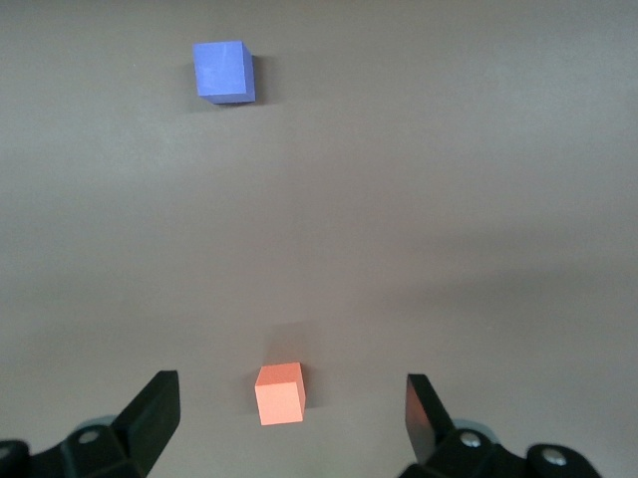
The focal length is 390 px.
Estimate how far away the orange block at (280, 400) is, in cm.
54.9
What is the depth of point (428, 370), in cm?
59.8
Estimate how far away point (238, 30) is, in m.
0.507
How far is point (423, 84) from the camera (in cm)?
51.7
